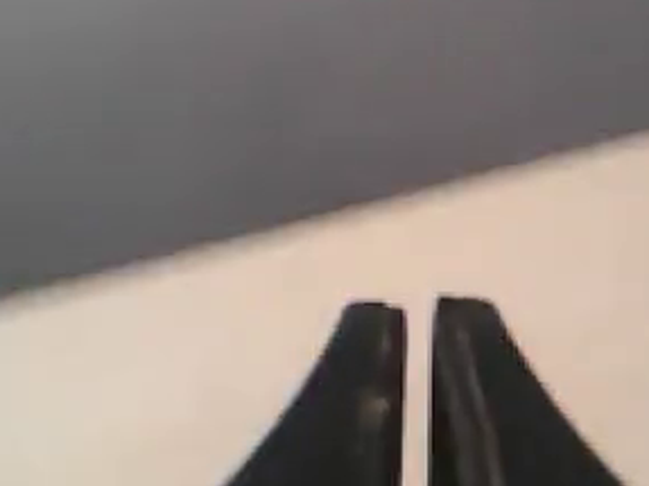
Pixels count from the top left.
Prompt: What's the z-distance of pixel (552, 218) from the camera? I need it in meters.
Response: approximately 0.675 meters

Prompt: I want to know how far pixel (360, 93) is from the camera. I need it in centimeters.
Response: approximately 96.4 centimeters

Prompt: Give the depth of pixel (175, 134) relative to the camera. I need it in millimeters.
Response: approximately 977 millimeters

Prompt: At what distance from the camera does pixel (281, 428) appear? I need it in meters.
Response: approximately 0.092 meters

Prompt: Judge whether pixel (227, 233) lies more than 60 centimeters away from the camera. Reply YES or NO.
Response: YES

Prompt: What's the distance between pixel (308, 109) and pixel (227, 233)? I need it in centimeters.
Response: approximately 15.3 centimeters

